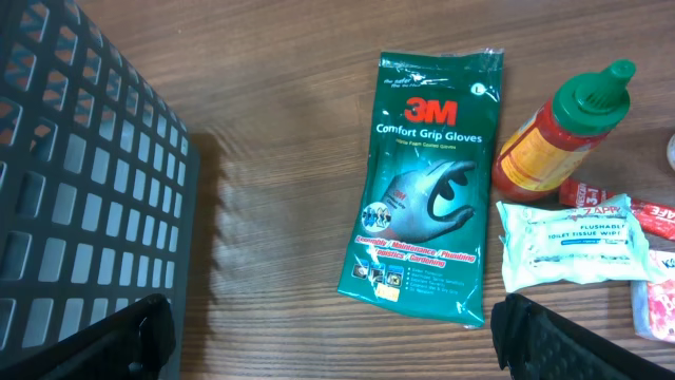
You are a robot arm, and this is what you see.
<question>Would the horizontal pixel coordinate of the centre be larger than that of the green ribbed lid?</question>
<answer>No</answer>
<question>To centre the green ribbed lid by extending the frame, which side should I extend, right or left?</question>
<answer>Right</answer>
